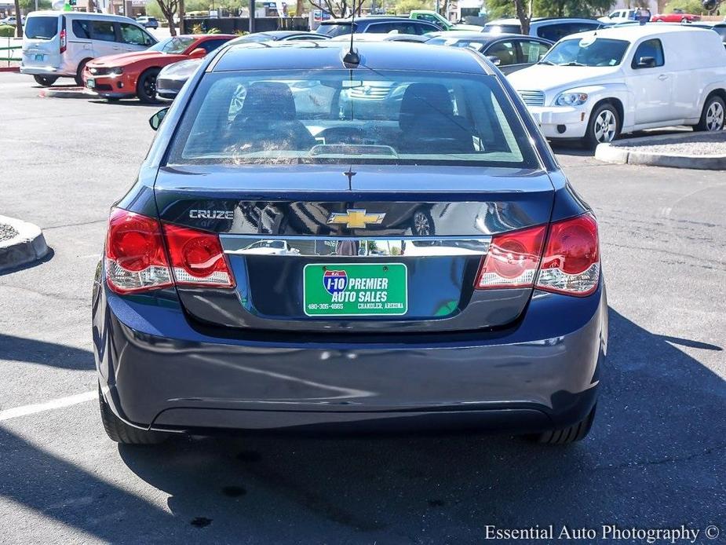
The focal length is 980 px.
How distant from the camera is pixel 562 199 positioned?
135 inches

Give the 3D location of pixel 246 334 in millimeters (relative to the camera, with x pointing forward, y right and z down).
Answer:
(3264, -391, 206)

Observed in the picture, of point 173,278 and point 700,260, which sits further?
point 700,260

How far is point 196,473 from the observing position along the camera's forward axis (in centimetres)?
388

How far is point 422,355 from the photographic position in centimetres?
322

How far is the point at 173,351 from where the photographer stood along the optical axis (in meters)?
3.25

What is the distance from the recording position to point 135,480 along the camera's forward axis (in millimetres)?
3799

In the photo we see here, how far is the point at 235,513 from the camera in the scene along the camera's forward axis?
3.57 m

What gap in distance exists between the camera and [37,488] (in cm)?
373

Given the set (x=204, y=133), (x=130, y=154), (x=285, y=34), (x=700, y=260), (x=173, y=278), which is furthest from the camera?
(x=285, y=34)

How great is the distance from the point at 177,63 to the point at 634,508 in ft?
60.0

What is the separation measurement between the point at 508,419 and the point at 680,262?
4.54 m

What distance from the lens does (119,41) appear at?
81.0ft

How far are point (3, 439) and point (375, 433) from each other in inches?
70.3

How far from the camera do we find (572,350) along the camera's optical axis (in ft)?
11.0

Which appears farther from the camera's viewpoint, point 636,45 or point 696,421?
point 636,45

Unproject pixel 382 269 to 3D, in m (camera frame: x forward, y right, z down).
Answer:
(3.22, 0.06, -0.01)

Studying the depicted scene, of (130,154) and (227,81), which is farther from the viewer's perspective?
(130,154)

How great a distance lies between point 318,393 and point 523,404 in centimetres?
71

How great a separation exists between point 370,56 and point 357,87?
311 mm

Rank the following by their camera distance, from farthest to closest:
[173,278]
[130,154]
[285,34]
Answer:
[285,34], [130,154], [173,278]

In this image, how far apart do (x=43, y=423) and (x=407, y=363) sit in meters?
1.96

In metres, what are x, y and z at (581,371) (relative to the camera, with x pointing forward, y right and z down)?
(3.41, 0.76, 0.35)
